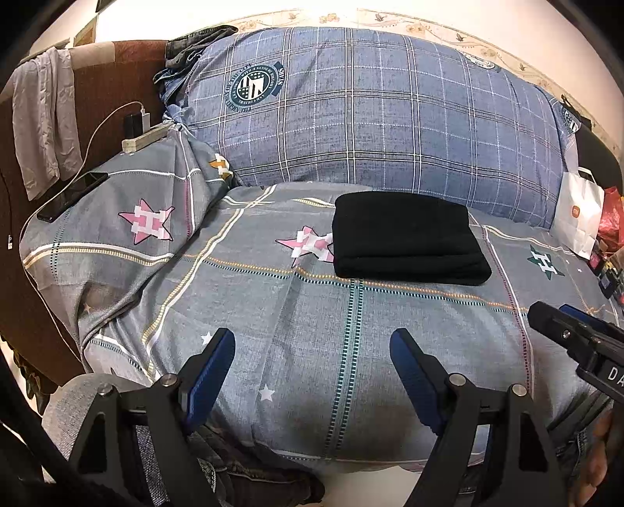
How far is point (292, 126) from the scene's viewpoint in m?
0.494

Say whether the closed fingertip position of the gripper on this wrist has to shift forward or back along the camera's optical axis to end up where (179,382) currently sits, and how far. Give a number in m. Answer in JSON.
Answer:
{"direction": "back", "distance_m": 0.061}

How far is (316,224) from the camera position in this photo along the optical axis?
387mm

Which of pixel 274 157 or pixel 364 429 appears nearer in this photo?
pixel 364 429

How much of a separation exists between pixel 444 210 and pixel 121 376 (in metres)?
0.475

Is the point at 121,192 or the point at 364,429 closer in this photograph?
the point at 364,429

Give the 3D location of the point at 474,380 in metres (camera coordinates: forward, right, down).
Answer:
(0.188, 0.172, 0.119)

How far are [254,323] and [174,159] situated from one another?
1.439ft

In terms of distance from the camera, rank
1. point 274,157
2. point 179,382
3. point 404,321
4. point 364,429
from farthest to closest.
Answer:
point 274,157 → point 404,321 → point 364,429 → point 179,382

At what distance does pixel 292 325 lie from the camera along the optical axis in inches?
9.70

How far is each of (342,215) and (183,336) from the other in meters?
0.248

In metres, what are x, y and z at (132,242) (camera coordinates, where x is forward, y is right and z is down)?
(0.286, -0.269, -0.037)

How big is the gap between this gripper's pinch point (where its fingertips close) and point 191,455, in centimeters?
9.4

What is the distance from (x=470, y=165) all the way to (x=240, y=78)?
62.1 cm

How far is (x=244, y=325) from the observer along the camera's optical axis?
247mm

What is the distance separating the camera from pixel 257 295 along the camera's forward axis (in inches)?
10.91

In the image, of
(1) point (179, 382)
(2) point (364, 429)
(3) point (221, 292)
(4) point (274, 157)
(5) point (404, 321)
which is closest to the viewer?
(1) point (179, 382)

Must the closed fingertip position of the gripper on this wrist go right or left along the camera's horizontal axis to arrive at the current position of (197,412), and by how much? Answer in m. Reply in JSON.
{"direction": "left", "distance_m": 0.038}

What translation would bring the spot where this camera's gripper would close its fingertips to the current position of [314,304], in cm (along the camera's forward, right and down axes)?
(13.5, 0.4, 0.6)

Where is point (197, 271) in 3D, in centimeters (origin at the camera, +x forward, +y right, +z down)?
(31.2, -16.1, 0.6)

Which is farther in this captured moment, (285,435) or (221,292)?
(221,292)

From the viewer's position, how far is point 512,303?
0.250 meters

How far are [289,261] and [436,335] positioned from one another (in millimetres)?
206

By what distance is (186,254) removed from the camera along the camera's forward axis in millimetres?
346

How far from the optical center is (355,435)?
172mm

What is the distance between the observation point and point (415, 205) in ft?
1.024

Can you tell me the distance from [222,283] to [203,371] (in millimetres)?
229
